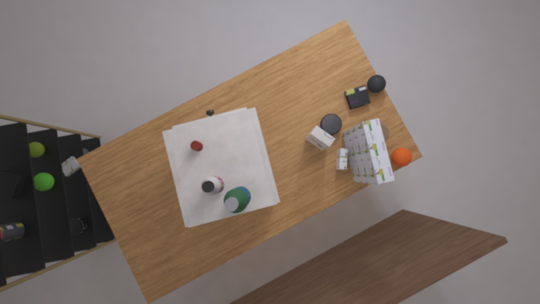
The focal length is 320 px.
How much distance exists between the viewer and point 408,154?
4.058 ft

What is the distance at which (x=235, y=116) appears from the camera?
3.094 feet

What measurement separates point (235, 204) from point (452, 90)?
177.8 cm

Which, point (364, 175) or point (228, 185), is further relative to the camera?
point (364, 175)

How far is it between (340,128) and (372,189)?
2.512 feet

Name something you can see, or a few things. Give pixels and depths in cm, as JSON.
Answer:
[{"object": "can", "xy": [331, 123], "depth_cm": 127.8}, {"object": "bottle", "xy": [213, 185], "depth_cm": 80.5}, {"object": "box", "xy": [357, 97], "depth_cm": 129.0}]

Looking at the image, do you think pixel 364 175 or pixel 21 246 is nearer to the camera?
pixel 364 175

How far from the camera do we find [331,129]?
1276 mm

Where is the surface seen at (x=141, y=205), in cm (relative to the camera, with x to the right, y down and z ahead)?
(-52.1, 21.9, 129.1)

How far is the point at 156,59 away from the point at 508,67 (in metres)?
2.15

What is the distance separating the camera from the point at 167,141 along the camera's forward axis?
3.077ft

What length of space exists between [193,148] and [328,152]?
2.008 feet

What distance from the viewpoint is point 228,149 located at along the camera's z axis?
3.074ft

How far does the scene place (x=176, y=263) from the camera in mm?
1276

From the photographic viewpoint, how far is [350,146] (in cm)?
123.3

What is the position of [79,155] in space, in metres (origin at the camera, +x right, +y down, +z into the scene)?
(-1.017, 0.018, 1.704)

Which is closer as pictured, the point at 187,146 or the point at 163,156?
the point at 187,146

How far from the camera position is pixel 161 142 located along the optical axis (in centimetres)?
130.8
